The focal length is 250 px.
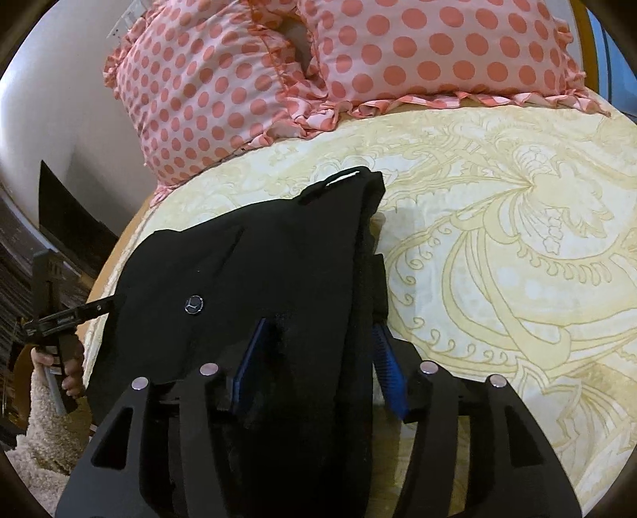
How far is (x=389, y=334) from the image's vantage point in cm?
9.5

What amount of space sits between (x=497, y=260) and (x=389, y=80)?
250mm

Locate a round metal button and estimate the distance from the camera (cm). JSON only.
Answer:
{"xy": [194, 304], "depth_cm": 14.9}

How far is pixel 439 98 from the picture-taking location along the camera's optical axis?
0.731 feet

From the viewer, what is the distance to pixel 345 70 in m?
0.25

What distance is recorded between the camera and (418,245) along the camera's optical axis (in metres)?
0.14

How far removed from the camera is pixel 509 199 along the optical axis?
0.12 meters

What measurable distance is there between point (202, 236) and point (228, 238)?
41 millimetres

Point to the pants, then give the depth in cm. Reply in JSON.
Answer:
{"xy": [255, 259], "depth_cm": 14.6}

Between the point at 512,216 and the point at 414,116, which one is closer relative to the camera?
the point at 512,216

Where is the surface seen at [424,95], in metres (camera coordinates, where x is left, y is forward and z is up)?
(-0.132, 0.233, 0.204)

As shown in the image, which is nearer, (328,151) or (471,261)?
(471,261)

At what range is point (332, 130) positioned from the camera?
276mm

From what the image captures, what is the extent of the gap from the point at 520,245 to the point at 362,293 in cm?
9.6

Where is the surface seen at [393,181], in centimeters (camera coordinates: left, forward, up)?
(-5.8, 17.8, 6.1)

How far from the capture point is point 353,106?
0.28m

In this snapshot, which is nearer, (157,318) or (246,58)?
(157,318)

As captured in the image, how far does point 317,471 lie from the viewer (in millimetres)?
63

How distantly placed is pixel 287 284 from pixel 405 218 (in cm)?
8.6
